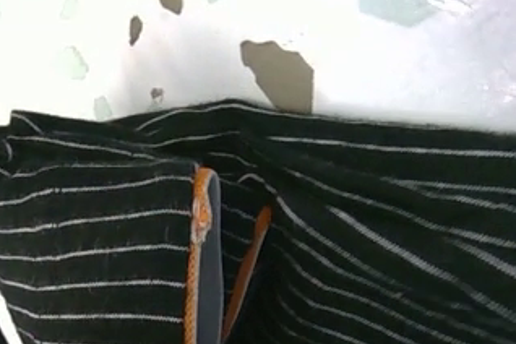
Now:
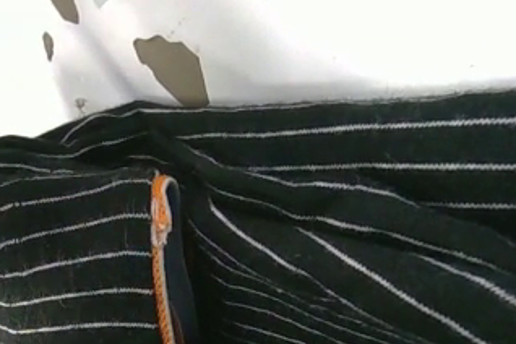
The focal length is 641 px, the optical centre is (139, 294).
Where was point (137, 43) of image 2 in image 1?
[245, 44]
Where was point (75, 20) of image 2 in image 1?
[177, 10]
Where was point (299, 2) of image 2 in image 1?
[443, 37]
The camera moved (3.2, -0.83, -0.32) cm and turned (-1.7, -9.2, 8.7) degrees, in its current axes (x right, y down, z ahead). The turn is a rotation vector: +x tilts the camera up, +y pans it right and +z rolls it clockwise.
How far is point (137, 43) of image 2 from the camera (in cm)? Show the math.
Match in image 1: (245, 44)
Lens distortion: small
With the camera's turn undone = (245, 44) rotated by (1.7, 9.2, -8.7) degrees = (313, -10)
Shift in x = 313 − 137 = 176 px
Pixels from centre = 313 − 139 = 174 px
Depth = (focal length × move right − pixels from centre × move ahead) / shift = (641 × 3.2 − 174 × (-0.32)) / 176 = (2051.2 − (-55.68)) / 176 = 2106.88 / 176 = 12.0 cm
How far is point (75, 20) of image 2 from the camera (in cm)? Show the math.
Match in image 1: (177, 10)
Lens distortion: small
With the camera's turn undone = (177, 10) rotated by (1.7, 9.2, -8.7) degrees = (236, -29)
Shift in x = 236 − 75 = 161 px
Pixels from centre = 236 − 139 = 97 px
Depth = (focal length × move right − pixels from centre × move ahead) / shift = (641 × 3.2 − 97 × (-0.32)) / 161 = (2051.2 − (-31.04)) / 161 = 2082.24 / 161 = 12.9 cm
